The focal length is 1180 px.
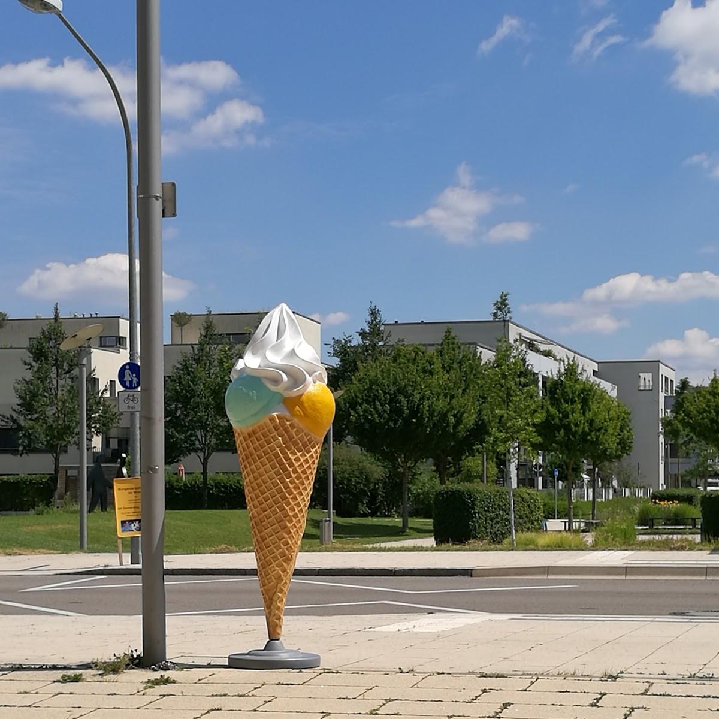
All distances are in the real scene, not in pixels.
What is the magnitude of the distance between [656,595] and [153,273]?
9.79 metres

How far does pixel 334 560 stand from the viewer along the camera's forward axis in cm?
2244

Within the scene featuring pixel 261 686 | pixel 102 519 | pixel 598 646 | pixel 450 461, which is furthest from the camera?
pixel 450 461

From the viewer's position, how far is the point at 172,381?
54.5 meters

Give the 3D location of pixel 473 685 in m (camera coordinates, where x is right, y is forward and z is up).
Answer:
(0.74, 7.61, -2.10)

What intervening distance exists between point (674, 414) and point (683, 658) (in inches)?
2806

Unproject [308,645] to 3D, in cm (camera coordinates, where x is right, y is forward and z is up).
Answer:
(-46, 1047, -254)

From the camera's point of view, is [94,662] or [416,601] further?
[416,601]

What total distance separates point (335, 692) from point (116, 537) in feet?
86.3

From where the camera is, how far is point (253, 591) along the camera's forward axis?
17.7m

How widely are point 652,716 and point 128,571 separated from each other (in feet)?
53.3

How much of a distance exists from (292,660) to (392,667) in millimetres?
797

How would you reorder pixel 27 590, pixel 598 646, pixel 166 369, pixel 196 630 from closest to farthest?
pixel 598 646 < pixel 196 630 < pixel 27 590 < pixel 166 369

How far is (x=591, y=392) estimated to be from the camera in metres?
52.3

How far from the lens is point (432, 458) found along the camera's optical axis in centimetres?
5103

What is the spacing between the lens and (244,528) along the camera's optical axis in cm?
4081

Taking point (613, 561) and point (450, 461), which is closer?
point (613, 561)

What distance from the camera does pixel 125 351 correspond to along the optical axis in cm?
7119

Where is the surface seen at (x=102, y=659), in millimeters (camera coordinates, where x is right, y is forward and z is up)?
(-1957, 8961, -2281)

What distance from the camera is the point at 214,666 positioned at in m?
8.60

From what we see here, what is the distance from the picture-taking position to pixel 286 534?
329 inches

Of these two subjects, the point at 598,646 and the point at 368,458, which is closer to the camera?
the point at 598,646

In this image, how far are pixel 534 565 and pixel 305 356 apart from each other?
12433mm
